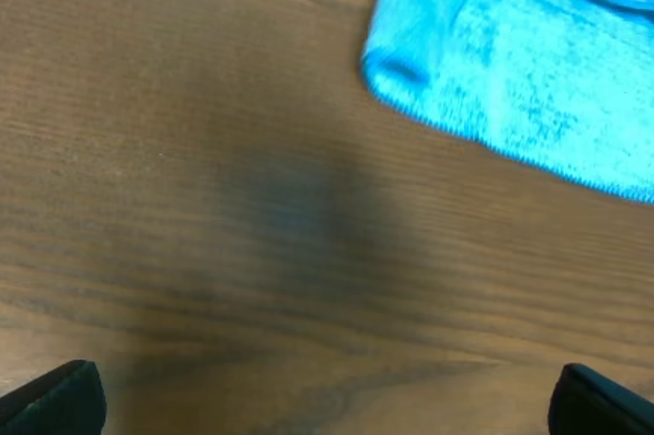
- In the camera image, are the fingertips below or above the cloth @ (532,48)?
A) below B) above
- A
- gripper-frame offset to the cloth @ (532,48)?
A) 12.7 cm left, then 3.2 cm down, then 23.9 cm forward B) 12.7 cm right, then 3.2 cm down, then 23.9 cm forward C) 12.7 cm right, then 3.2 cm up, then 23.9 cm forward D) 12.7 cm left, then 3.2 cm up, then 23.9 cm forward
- C
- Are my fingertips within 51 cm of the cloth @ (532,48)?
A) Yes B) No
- A
